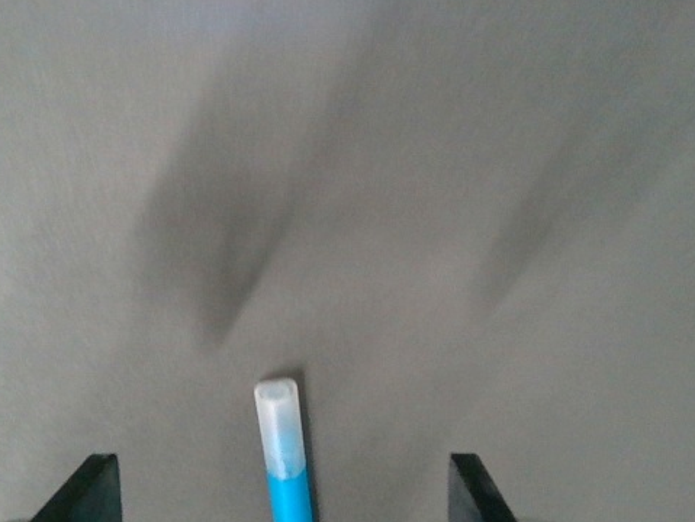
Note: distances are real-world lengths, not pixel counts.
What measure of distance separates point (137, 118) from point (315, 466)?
0.474 feet

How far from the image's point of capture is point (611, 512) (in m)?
0.266

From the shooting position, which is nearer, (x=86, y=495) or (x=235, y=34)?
(x=86, y=495)

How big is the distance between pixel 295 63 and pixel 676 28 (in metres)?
0.125

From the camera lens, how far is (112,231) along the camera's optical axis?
17.0 centimetres

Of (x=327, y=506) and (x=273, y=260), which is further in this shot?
(x=327, y=506)

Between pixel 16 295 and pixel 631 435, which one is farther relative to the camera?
pixel 631 435

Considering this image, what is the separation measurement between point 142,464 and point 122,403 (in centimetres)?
2.8

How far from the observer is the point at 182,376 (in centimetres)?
19.2

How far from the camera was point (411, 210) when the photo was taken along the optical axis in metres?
0.190

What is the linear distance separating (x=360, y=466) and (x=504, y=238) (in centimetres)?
10.5

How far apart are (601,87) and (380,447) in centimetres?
15.2

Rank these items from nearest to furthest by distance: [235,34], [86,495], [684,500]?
[86,495]
[235,34]
[684,500]

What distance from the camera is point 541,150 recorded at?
0.636ft

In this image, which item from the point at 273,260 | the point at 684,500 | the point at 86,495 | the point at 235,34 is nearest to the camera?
the point at 86,495

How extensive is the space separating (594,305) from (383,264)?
8.8 cm

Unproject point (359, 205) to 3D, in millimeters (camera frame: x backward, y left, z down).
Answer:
(-186, -4, -18)

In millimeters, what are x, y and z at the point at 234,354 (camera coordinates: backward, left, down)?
(-194, 40, 33)

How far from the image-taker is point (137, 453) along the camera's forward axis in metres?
0.199

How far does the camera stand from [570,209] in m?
0.204

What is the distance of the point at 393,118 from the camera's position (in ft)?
0.585

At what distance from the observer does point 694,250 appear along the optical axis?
0.223 metres

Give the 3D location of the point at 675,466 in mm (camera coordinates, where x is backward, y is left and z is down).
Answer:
(-265, -151, 95)
